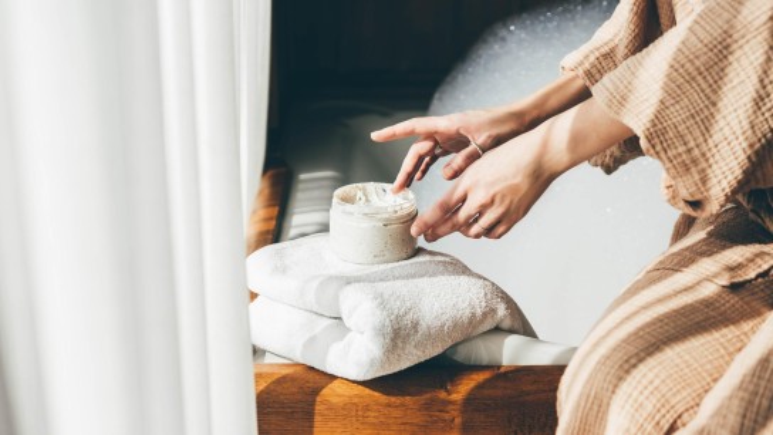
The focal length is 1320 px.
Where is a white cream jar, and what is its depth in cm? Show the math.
Position in the image: (373, 223)
Opposite edges: (330, 216), (409, 229)
Apparent span = √((409 − 330)² + (229 − 216)²) = 80 px
Physical span ≈ 8.0 cm
Depth = focal length × physical span ÷ apparent span = 1320 × 8.0 ÷ 80 = 132.0 cm
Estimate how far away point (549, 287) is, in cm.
167.9
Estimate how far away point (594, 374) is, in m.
1.050
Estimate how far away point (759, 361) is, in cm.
97.4
